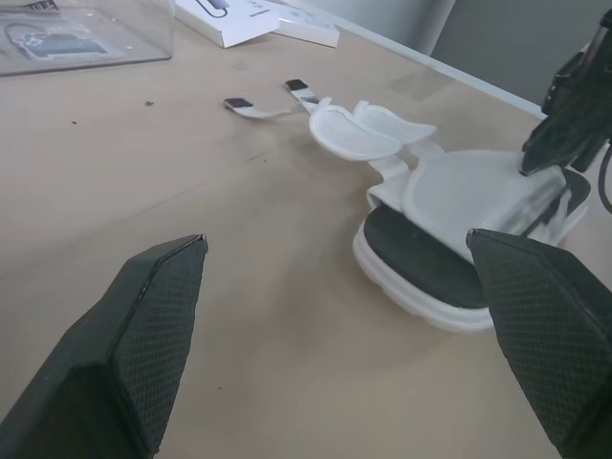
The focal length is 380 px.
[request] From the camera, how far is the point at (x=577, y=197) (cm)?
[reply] 26.5
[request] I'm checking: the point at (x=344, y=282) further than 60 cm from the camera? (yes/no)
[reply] No
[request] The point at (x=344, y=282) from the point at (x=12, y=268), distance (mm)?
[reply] 179
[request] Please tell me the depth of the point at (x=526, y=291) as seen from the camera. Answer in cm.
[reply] 7.6
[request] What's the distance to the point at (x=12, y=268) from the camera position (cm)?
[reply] 19.0
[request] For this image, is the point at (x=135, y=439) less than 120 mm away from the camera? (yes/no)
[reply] Yes
